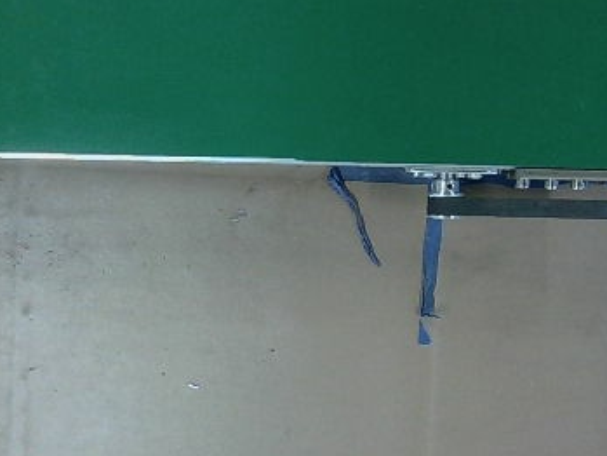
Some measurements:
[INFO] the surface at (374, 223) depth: 486 mm
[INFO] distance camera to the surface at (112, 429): 501 mm
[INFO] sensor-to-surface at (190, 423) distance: 498 mm
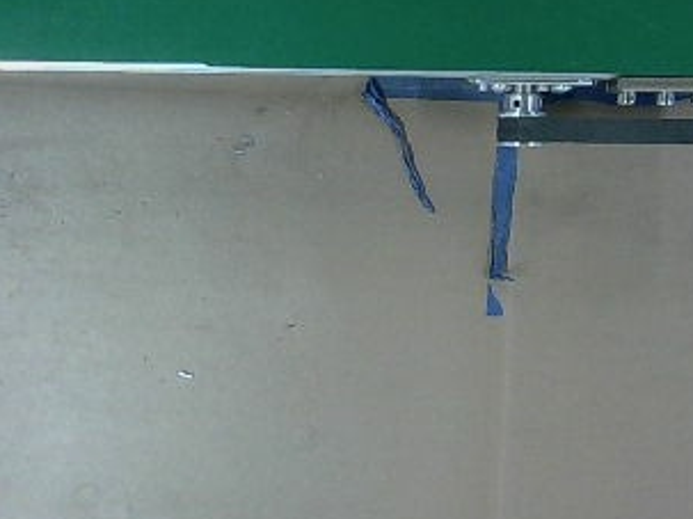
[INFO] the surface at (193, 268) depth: 486 mm
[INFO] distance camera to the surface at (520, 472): 487 mm
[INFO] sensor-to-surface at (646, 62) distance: 393 mm
